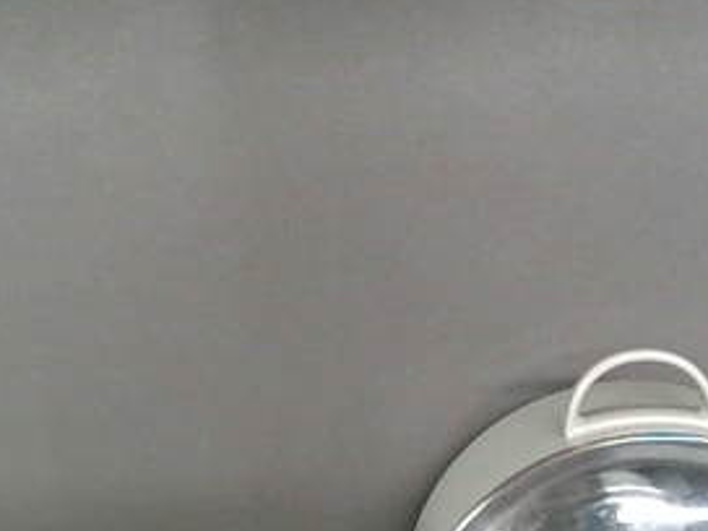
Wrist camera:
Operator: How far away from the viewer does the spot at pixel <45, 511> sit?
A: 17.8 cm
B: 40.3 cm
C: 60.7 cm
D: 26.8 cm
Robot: C
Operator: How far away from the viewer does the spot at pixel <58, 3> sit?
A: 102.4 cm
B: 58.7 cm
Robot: B
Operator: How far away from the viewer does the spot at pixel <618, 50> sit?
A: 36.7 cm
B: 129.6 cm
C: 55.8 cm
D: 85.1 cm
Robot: C
